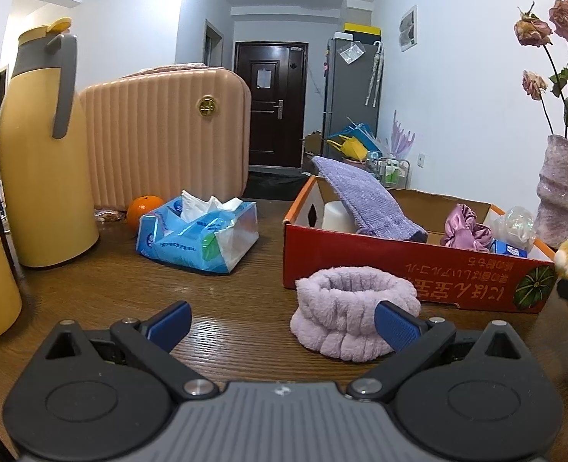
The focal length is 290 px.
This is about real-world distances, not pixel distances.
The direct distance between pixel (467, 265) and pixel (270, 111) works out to 4566 mm.
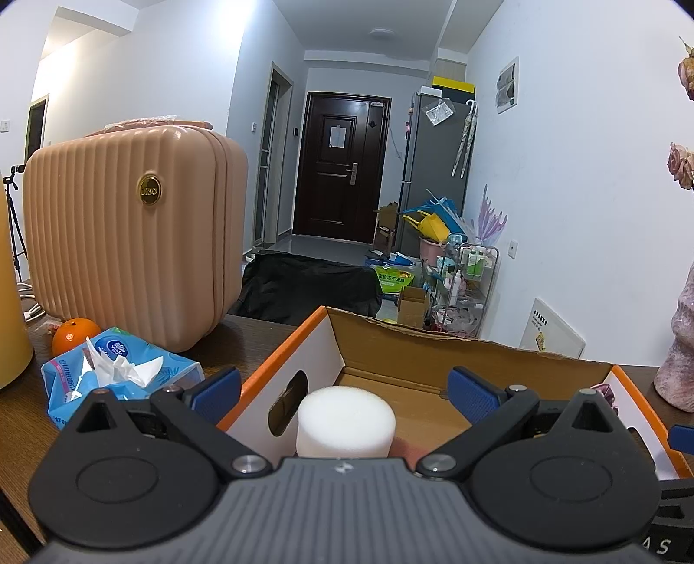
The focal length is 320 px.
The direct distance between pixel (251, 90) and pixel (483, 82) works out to 1991 mm.
